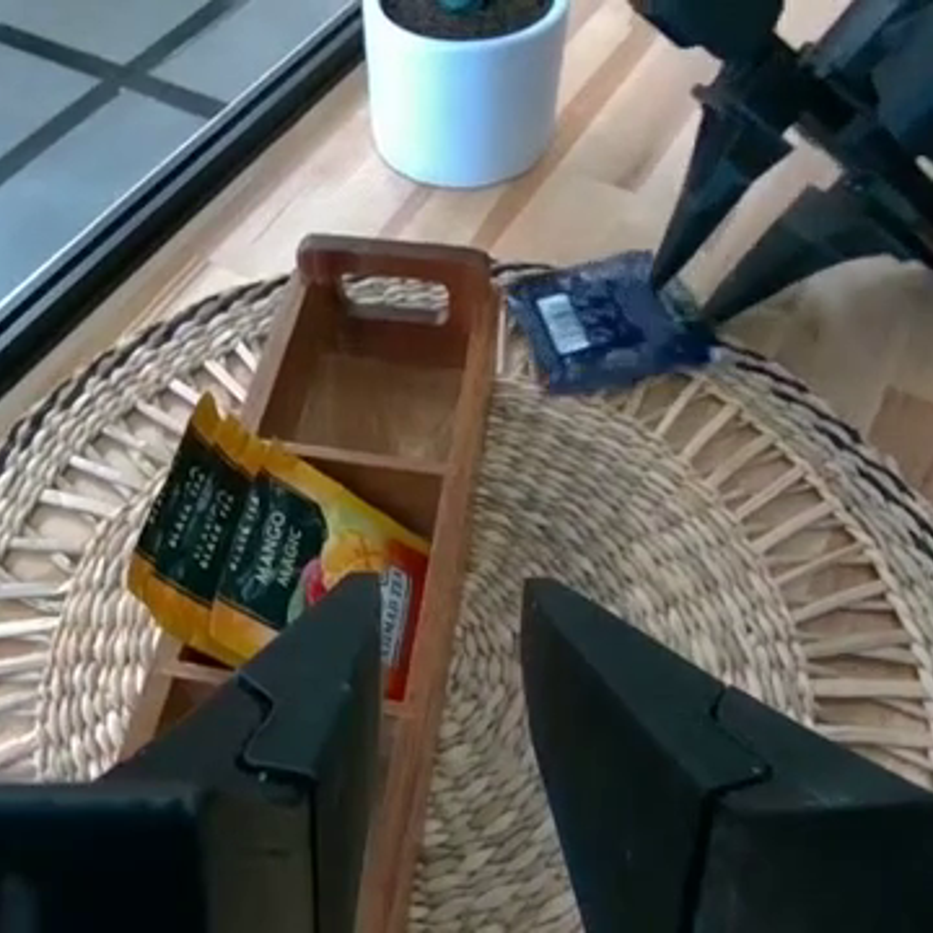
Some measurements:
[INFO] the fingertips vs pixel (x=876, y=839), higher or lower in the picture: higher
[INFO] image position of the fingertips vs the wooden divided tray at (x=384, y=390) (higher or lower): lower
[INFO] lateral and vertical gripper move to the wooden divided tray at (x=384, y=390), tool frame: 1.3 cm to the left, then 2.5 cm down
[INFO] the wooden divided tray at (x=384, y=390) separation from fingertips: 22.4 cm
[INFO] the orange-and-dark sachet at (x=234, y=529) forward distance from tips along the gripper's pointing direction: 11.8 cm
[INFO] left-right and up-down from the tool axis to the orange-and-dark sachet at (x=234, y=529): 5.3 cm to the left, then 3.9 cm down
